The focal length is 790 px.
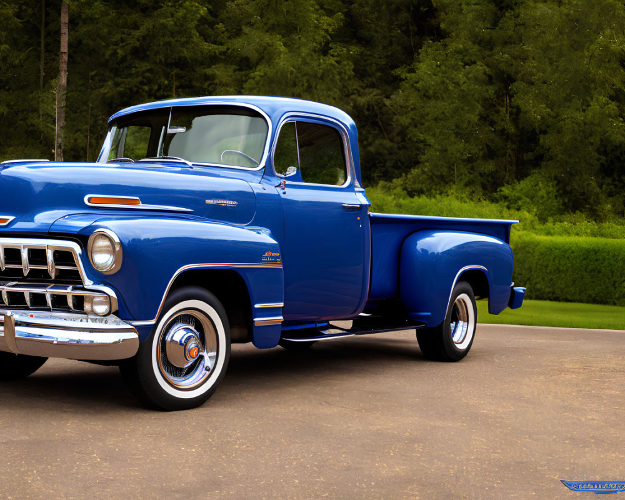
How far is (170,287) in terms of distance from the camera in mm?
5520

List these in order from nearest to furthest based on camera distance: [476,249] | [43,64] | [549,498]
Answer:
[549,498]
[476,249]
[43,64]

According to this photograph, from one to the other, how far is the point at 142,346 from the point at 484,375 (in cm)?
358

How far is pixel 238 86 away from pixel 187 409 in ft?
117

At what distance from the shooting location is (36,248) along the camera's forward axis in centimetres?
525

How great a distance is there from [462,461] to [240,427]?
147 centimetres

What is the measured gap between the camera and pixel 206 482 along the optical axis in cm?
407

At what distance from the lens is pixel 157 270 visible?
5.28 meters

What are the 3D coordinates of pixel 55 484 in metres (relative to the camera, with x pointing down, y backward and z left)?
(1.16, -3.93, 1.27)

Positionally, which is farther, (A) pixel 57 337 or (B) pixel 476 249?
(B) pixel 476 249

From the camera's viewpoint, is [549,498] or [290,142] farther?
[290,142]

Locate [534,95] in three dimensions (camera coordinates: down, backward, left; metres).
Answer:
(-7.02, -35.97, -10.05)

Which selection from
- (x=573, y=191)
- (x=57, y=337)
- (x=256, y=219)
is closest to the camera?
(x=57, y=337)

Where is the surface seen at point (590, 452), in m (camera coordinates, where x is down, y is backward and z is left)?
(1.24, -4.86, -1.71)

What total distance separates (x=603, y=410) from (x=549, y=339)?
432 cm

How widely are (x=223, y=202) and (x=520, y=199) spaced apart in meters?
30.2

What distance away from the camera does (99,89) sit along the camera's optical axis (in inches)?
1519

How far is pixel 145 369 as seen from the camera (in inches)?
208

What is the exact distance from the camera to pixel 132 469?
421 centimetres

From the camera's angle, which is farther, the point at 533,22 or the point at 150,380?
the point at 533,22

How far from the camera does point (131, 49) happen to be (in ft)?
128

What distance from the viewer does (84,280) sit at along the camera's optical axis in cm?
509

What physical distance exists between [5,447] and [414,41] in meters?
47.9
